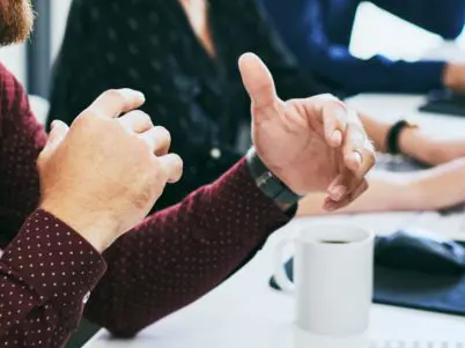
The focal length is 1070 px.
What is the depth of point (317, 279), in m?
1.056
